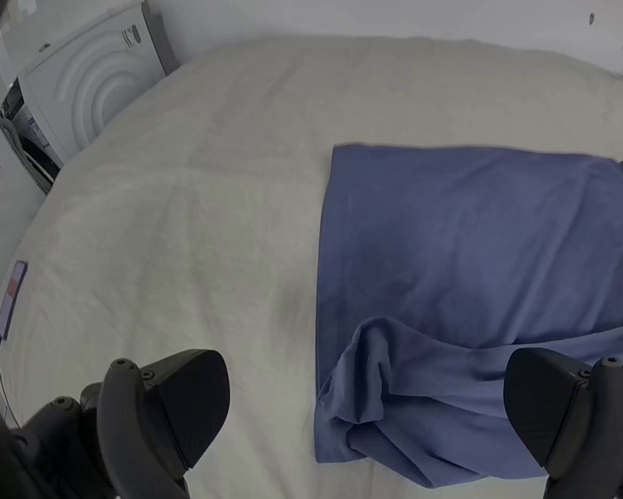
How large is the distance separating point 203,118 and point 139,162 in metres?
0.137

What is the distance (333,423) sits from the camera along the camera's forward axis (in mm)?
161

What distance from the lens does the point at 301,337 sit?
0.201 metres

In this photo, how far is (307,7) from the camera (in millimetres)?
641

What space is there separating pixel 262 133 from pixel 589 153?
482 mm

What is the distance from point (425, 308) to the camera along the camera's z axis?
189mm

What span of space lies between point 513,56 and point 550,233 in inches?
24.19

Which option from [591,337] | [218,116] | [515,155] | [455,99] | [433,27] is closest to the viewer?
[591,337]

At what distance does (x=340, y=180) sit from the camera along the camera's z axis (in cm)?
27.2

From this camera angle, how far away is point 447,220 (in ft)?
0.730

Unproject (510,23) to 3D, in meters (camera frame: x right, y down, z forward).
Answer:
(0.572, -0.693, 0.453)

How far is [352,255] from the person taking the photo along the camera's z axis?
8.89 inches

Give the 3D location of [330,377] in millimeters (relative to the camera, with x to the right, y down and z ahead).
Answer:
(10, 89, 176)

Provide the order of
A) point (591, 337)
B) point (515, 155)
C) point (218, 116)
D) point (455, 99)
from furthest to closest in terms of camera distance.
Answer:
point (218, 116) → point (455, 99) → point (515, 155) → point (591, 337)

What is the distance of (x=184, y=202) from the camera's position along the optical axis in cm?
30.8

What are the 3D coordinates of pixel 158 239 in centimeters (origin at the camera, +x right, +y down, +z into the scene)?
(-18.0, -0.8, 28.7)

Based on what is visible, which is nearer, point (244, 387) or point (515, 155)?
point (244, 387)

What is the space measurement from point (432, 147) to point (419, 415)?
0.903 feet

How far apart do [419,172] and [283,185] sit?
0.148m

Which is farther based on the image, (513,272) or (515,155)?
(515,155)

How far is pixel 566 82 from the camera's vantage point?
33.1 cm

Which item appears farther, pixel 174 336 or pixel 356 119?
pixel 356 119

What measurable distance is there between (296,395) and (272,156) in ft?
0.857
